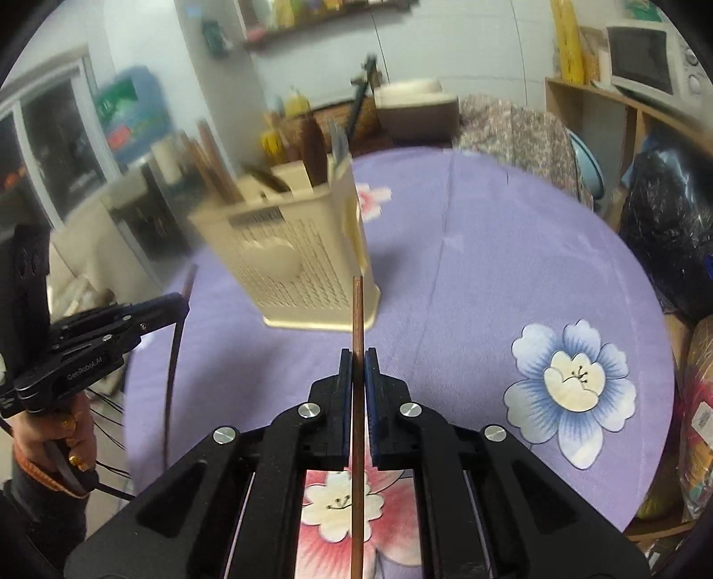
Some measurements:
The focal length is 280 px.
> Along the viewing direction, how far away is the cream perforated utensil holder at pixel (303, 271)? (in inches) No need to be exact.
9 in
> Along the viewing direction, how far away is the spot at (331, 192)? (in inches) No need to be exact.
7 in
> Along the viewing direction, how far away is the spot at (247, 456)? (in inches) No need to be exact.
2 in
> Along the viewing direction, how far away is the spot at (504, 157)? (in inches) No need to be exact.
24 in
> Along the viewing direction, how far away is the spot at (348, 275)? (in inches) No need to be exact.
9 in
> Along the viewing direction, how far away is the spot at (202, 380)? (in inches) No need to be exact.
11 in
